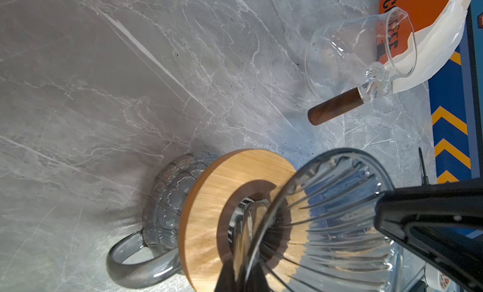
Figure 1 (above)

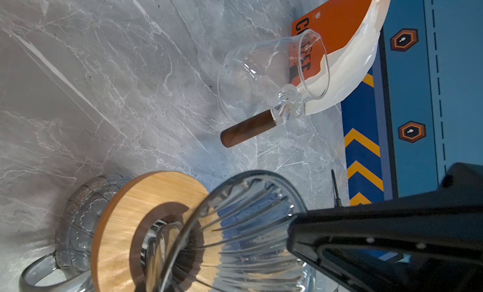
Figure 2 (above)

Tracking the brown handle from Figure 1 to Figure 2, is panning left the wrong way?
No.
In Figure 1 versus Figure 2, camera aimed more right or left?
Left.
